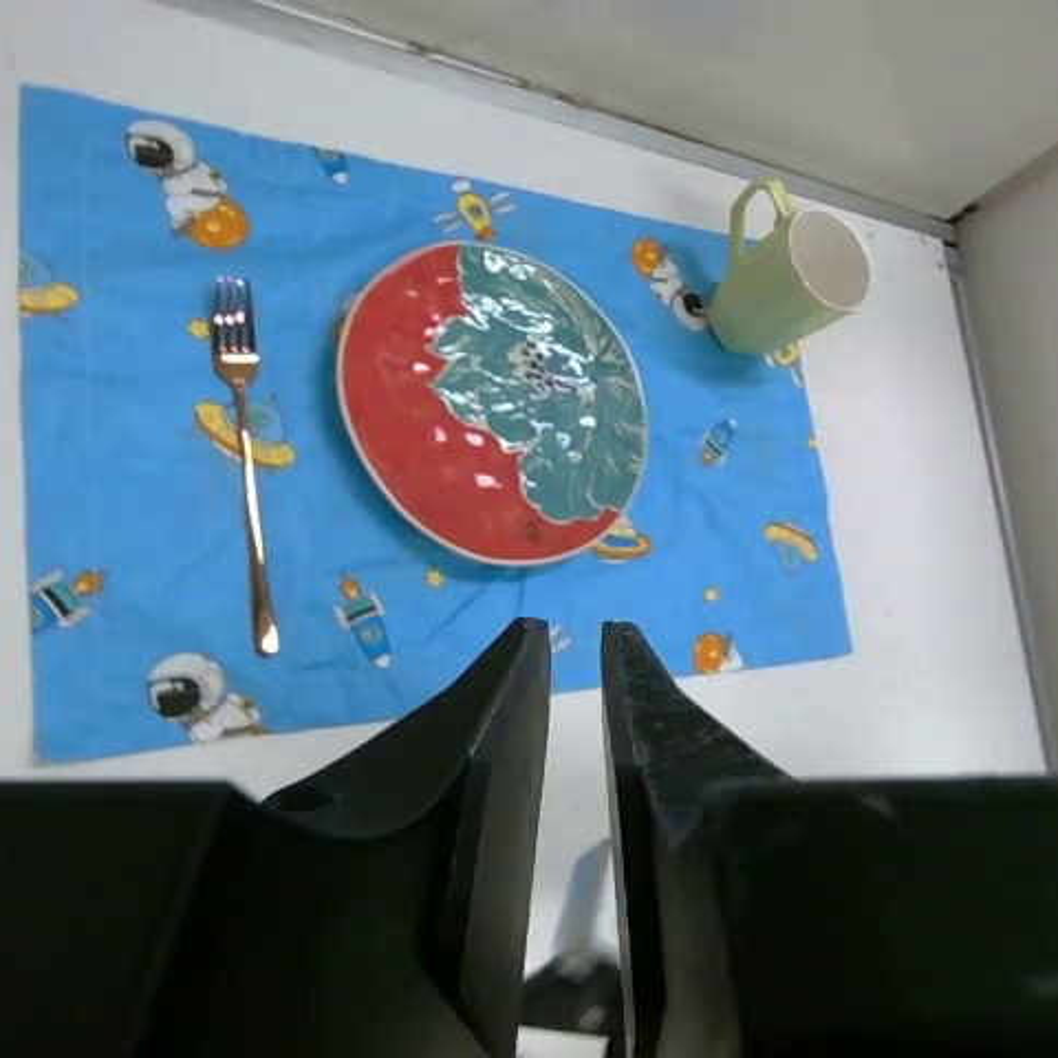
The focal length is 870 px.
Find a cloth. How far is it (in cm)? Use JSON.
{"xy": [139, 203], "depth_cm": 48.0}
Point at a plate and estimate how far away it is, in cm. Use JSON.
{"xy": [492, 397], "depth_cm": 56.2}
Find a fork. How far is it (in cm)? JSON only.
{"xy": [232, 318], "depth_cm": 49.0}
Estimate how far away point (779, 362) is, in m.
0.723
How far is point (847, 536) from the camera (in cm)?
72.3
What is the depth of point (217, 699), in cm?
44.5
